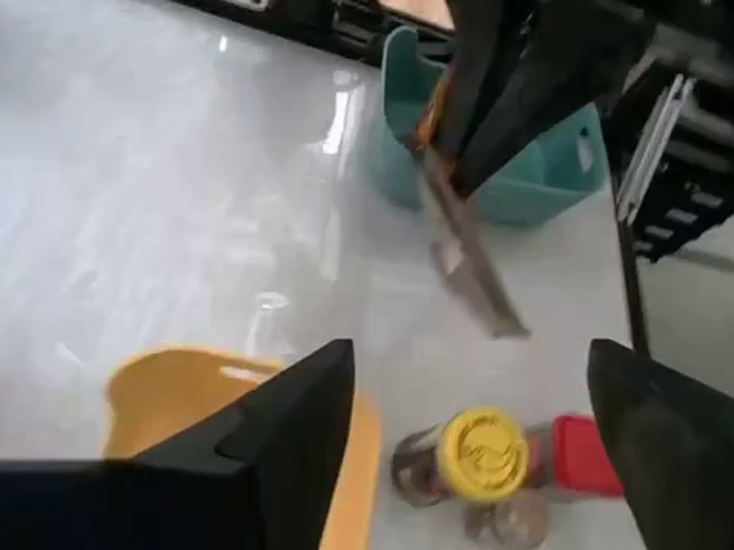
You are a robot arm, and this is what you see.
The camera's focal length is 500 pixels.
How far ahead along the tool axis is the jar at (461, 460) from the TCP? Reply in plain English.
The approach-axis offset between the TCP and the jar at (461, 460) is 11.7 cm.
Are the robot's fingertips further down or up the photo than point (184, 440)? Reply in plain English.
The robot's fingertips are further up in the photo.
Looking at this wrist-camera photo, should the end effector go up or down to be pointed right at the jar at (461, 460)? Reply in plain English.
In the wrist camera frame, the gripper points at the jar at (461, 460) by going down.
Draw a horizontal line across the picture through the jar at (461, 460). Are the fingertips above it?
Yes.
